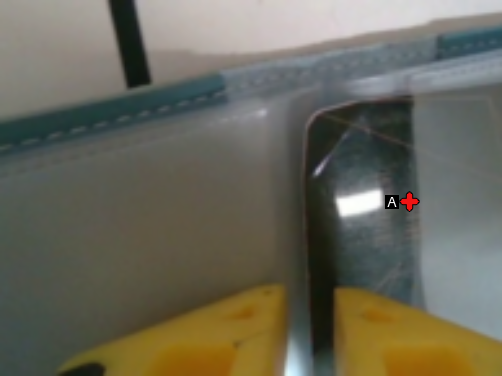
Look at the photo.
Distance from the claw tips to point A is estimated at three centimetres.
